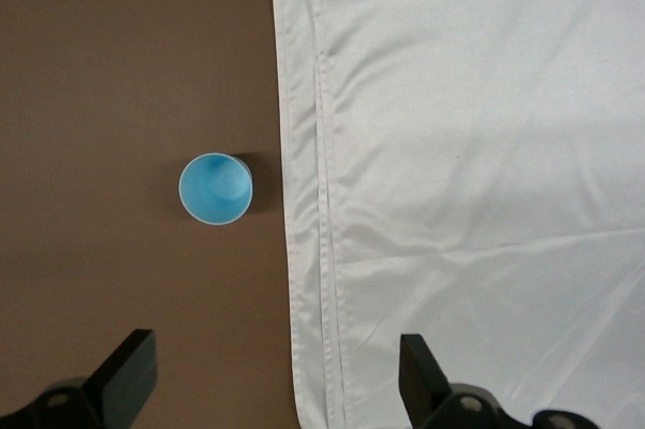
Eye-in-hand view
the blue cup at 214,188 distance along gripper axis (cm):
35.7
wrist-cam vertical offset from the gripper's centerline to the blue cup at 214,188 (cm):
4.0 up
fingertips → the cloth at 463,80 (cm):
43.5
